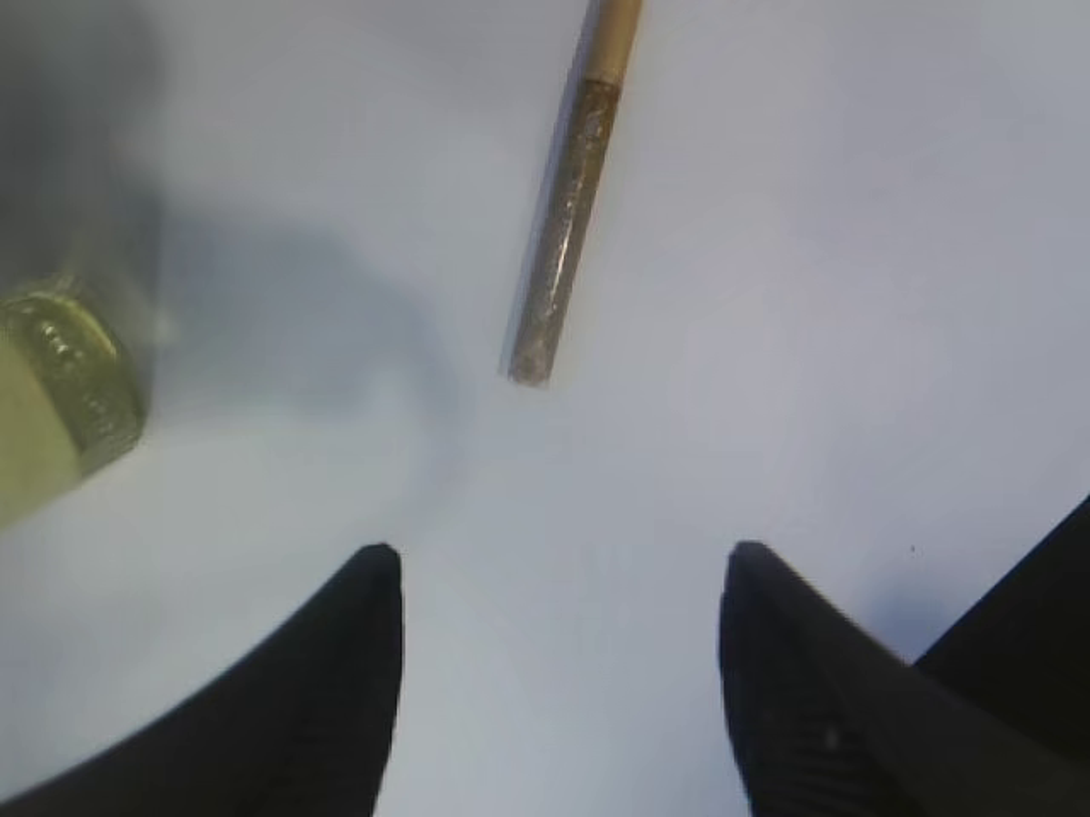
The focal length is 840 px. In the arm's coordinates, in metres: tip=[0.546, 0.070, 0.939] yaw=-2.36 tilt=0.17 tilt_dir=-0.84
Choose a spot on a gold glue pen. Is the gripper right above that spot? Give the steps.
Gold glue pen: at (596, 102)
Going straight down, the gripper lands at: (550, 379)
Gap right in the picture ≈ 0.014 m
Gap up in the picture ≈ 0.089 m
Picture right, in the arm's axes = (cos(yaw), sin(yaw)) = (cos(-2.36), sin(-2.36)) = (-0.710, -0.704)
Picture up, in the arm's axes = (-sin(yaw), cos(yaw)) = (0.704, -0.710)
Move = gap right * picture right + gap up * picture up = 0.014 * (-0.710, -0.704) + 0.089 * (0.704, -0.710) = (0.053, -0.073) m
Target = tip + move = (0.546, 0.070) + (0.053, -0.073) = (0.599, -0.003) m
Distance to move = sqrt(0.053^2 + (-0.073)^2) = 0.090 m
Lined up (within 0.02 m)? 0.090 >= 0.02, so no
